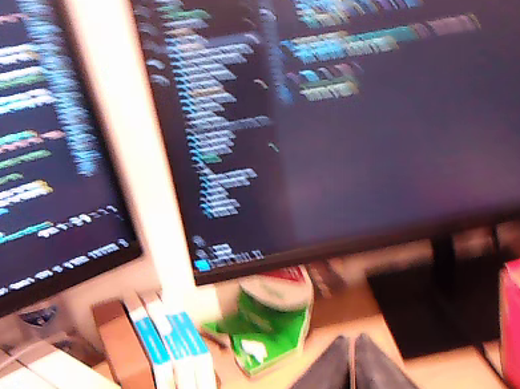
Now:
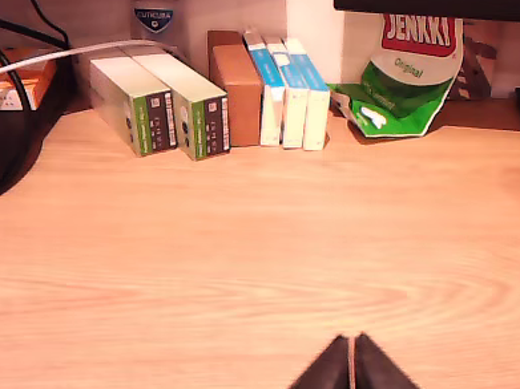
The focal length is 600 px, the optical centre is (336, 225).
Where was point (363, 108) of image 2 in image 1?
[244, 341]
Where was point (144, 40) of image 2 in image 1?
[35, 340]
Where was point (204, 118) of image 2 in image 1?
out of view
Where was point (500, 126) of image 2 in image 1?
[360, 315]
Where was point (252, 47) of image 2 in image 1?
[133, 315]
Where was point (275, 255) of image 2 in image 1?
out of view
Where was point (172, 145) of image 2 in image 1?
out of view
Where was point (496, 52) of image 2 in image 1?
hidden
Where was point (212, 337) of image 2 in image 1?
out of view
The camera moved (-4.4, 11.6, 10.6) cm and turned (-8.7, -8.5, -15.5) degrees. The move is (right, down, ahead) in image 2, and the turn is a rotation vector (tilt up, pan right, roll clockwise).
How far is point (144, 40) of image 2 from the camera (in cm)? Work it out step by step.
In image 1: (35, 340)
Lens distortion: small
With the camera's turn undone = (35, 340) rotated by (8.7, 8.5, 15.5) degrees = (134, 177)
Parallax in y = 177 - 40 = 137 px
Pixels from centre = 177 - 225 = -48 px
Depth = (focal length * move down - pixels from centre * move ahead) / parallax = (600 * 11.6 - (-48) * 10.6) / 137 = (6960 - (-508.8)) / 137 = 7468.8 / 137 = 54.5 cm
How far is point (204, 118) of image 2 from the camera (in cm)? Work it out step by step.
In image 1: out of view, so can't triangulate
Estimated depth: about 45.4 cm
